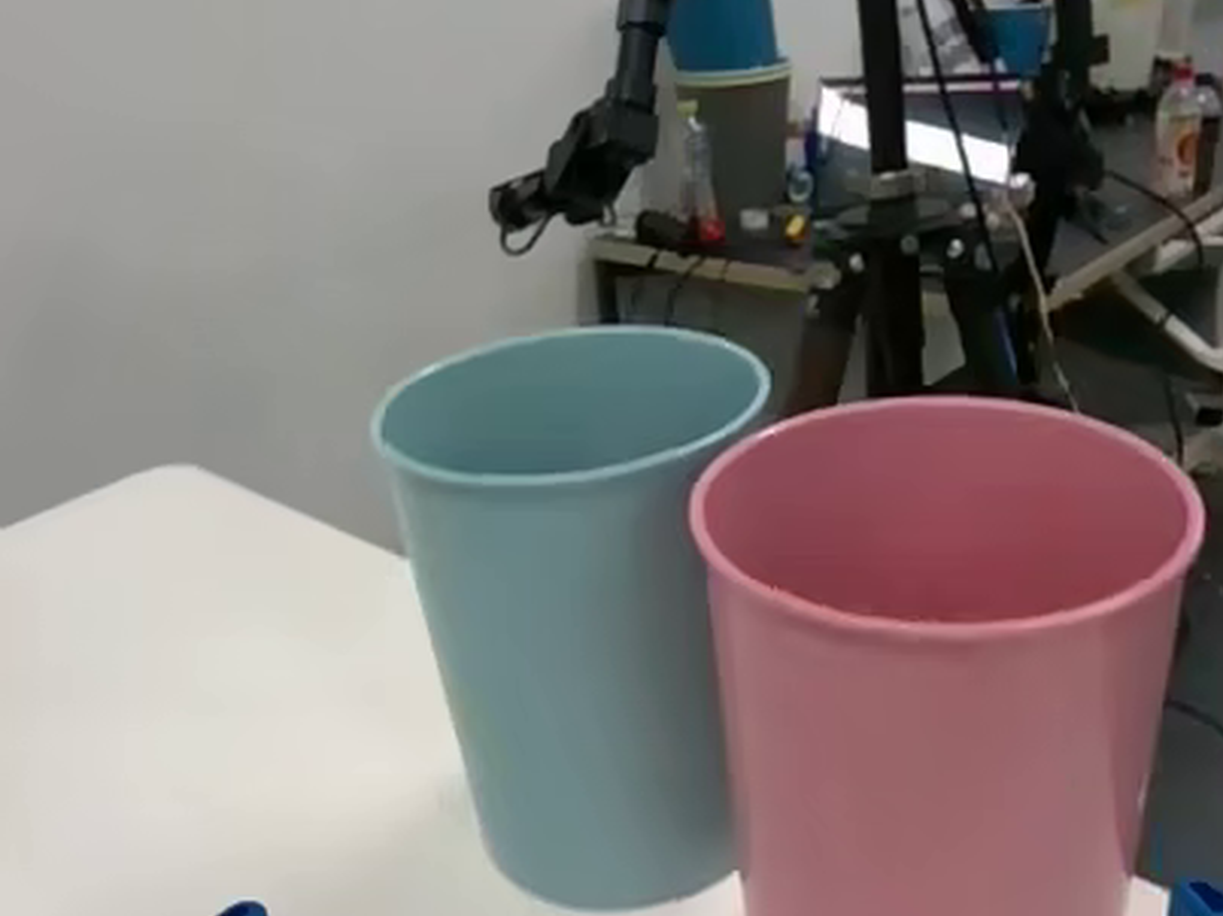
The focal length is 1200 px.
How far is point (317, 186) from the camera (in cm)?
158.6
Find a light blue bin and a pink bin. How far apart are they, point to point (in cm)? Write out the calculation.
Light blue bin: pixel (559, 583), depth ≈ 44.9 cm
Pink bin: pixel (945, 690), depth ≈ 33.4 cm
Difference in the image plane ≈ 12.6 cm
Depth difference = 44.9 - 33.4 = 11.5 cm
Straight-line distance = √(difference in the image plane² + depth difference²) = √(12.6² + 11.5²) = 17.1 cm
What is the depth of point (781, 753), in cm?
37.9
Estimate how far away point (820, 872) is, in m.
0.395
